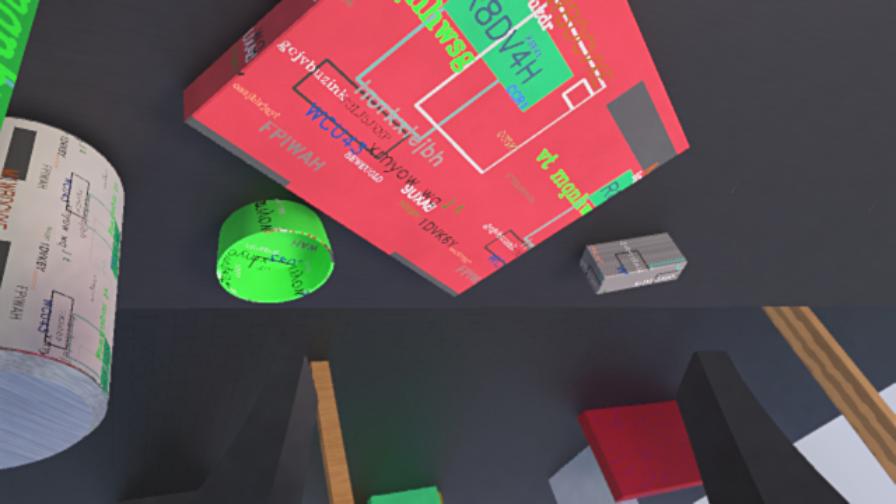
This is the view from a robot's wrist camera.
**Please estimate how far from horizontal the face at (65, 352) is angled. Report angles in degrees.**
90°

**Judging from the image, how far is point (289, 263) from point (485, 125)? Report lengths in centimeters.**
14 cm

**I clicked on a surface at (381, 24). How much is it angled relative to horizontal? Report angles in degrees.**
0°

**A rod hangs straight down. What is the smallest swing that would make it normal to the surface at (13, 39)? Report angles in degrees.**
90°

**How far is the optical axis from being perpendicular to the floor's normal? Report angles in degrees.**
37°

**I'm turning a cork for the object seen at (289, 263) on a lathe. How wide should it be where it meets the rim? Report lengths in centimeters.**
5 cm

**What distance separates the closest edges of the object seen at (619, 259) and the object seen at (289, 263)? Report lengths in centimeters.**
18 cm

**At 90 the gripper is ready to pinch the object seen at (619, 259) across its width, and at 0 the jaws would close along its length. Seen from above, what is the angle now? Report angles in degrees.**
7°

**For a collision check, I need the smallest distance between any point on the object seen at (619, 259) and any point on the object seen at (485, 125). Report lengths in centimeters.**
6 cm

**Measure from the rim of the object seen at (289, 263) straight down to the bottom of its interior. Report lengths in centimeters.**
2 cm

